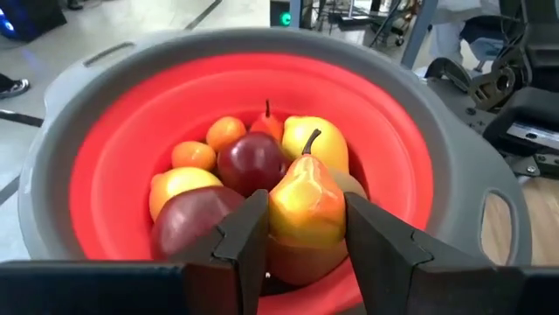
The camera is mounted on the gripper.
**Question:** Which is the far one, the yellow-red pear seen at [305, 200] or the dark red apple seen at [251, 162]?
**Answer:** dark red apple

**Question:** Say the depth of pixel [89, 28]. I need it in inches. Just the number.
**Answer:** 99.4

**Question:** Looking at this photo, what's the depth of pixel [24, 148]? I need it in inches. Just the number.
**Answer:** 61.3

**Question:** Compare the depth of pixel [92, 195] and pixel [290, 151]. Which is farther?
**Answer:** pixel [290, 151]

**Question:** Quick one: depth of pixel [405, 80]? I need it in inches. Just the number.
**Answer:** 6.4

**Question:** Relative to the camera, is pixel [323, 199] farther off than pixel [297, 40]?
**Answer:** No.

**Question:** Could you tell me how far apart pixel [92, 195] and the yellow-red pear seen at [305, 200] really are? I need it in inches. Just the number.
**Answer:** 4.1

